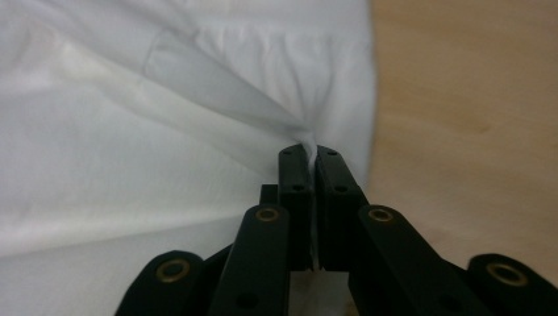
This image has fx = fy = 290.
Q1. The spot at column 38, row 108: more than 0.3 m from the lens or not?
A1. No

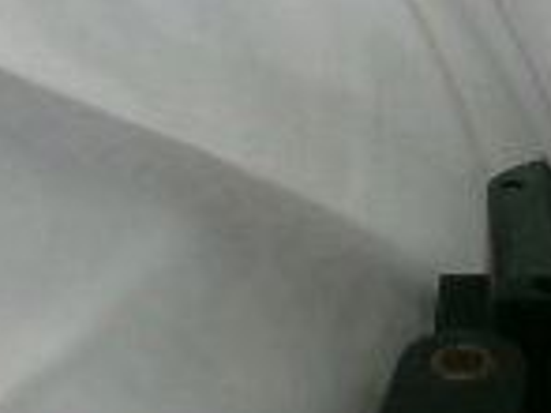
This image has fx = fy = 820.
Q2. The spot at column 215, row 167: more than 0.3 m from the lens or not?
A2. No

